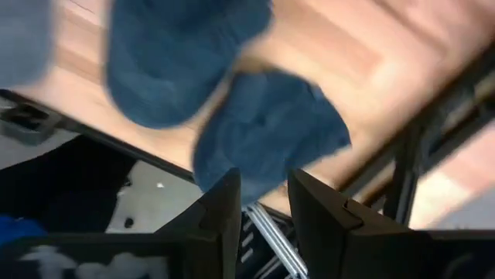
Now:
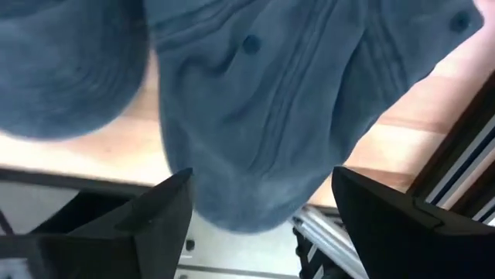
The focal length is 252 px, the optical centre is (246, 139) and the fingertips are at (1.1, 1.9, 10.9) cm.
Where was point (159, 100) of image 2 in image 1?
[203, 123]
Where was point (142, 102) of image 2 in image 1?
[193, 121]
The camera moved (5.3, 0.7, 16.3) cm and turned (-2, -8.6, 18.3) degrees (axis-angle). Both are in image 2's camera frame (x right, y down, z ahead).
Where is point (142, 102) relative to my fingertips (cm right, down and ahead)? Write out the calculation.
In image 1: (193, 121)
Lens distortion: small
With the camera's turn undone = (193, 121) rotated by (2, 8.6, -18.3) degrees = (227, 124)
Parallax in x = 227 − 142 = 85 px
Pixels from centre = 227 − 246 = -19 px
Depth = (focal length × move right − pixels from centre × move ahead) / parallax = (252 × 5.3 − (-19) × 16.3) / 85 = (1335.6 − (-309.7)) / 85 = 1645.3 / 85 = 19.4 cm
Right of the camera = (x − centre x) × depth / focal length = (142 − 246) × 19.4 / 252 = -8.0 cm
Down from the camera = (y − centre y) × depth / focal length = (102 − 139) × 19.4 / 252 = -2.8 cm
From the fingertips = (right, down, depth) − fingertips = (-8.0, -2.8, 19.4) − (1.1, 1.9, 10.9) = (-9.1, -4.7, 8.5) cm
Would the fingertips close on that exact spot? no
